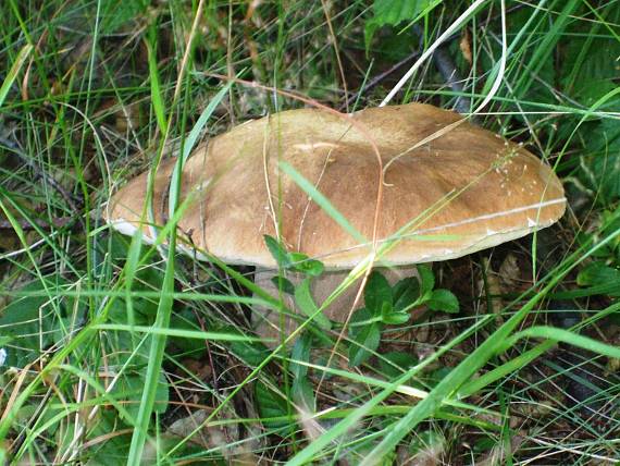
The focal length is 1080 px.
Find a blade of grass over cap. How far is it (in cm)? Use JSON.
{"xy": [322, 201], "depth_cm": 35.0}
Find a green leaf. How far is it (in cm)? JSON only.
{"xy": [362, 338], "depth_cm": 40.5}
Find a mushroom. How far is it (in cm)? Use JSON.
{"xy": [342, 166], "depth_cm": 40.2}
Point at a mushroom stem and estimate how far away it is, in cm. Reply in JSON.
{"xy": [319, 294], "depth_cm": 45.5}
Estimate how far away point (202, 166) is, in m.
0.43
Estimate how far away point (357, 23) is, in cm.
59.4
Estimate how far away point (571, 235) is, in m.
0.51
